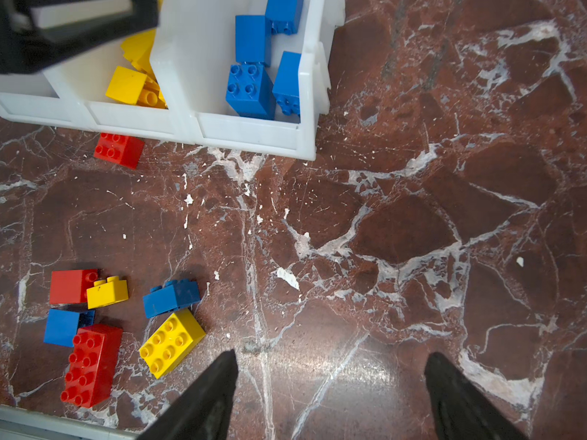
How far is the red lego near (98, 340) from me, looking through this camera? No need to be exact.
24 centimetres
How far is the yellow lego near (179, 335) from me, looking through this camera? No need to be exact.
22 centimetres
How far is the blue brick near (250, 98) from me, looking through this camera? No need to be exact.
22 centimetres
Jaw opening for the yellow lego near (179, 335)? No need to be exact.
3 centimetres
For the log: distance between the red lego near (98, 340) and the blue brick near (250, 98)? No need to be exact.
26 centimetres
